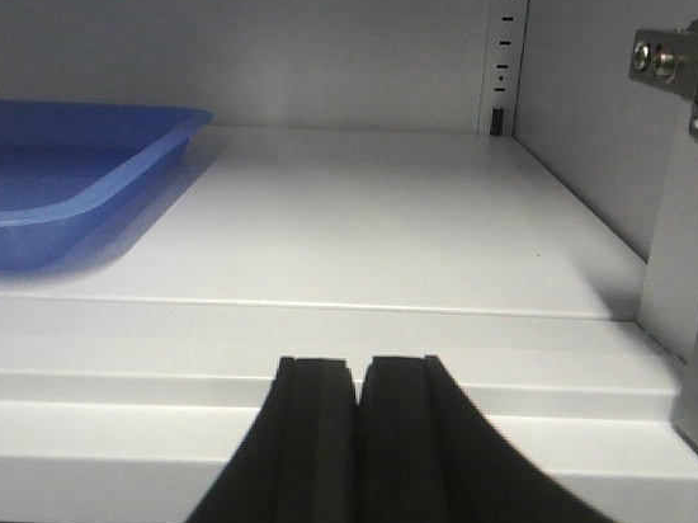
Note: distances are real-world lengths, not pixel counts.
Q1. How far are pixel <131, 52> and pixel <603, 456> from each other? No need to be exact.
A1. About 52 centimeters, straight-line.

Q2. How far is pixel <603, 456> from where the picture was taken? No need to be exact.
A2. 19 centimeters from the camera.

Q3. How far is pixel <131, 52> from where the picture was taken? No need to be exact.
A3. 56 centimeters from the camera.

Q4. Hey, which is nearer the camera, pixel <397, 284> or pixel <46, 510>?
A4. Pixel <46, 510> sits closer.

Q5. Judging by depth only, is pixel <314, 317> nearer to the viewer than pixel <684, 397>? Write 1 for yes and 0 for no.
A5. 0

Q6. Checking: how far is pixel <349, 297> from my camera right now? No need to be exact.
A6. Close to 27 centimeters.

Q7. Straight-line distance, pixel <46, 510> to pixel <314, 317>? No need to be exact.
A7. Close to 11 centimeters.

